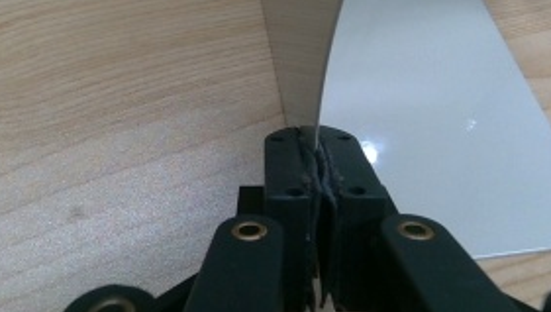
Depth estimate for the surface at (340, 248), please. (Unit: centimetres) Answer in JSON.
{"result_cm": 7.6}
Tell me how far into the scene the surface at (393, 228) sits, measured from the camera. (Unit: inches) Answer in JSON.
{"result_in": 2.8}
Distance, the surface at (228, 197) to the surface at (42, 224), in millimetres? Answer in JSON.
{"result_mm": 45}
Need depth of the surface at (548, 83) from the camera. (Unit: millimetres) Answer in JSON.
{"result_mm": 148}
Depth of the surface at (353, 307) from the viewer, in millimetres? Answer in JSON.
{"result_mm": 78}
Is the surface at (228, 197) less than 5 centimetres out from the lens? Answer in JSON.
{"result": false}
